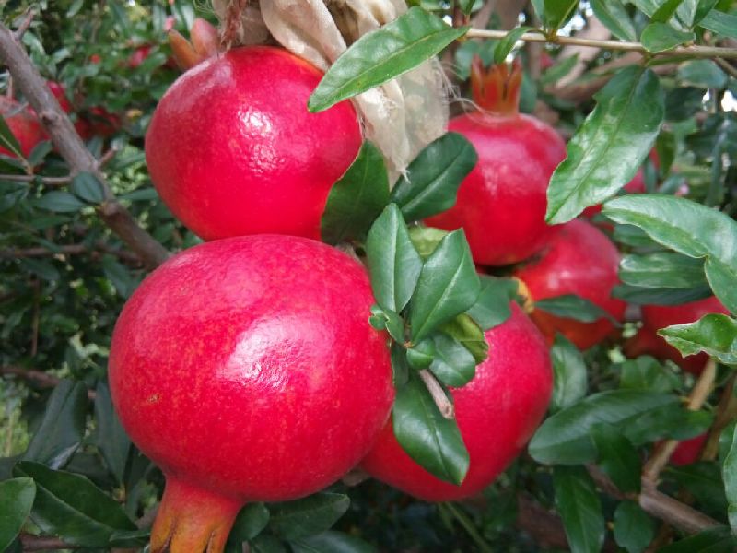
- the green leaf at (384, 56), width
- 1.6 centimeters
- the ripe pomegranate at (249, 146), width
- 7.7 centimeters
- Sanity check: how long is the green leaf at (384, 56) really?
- 5.8 centimeters
